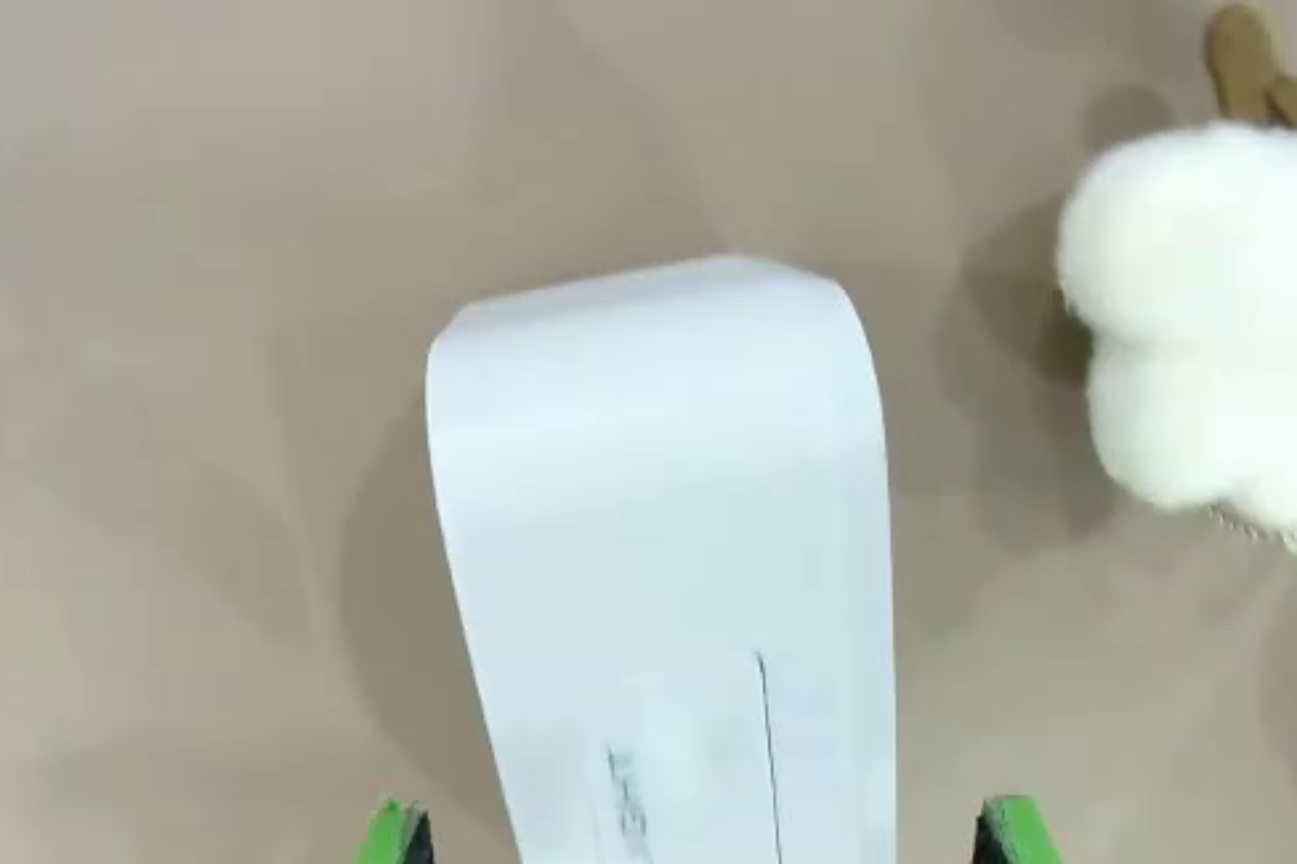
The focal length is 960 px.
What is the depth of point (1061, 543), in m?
0.185
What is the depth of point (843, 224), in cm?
15.7
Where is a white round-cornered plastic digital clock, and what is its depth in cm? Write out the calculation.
Position in the image: (665, 679)
Edge pixels: (490, 735), (893, 677)
Apparent size = √((893 - 490)² + (735 - 677)²) = 407 px
True size ≈ 4.5 cm
Distance from the camera = focal length × true size / apparent size = 960 × 4.5 / 407 = 10.6 cm
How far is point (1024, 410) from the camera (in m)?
0.174
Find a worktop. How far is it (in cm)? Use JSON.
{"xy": [136, 439], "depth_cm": 15.5}
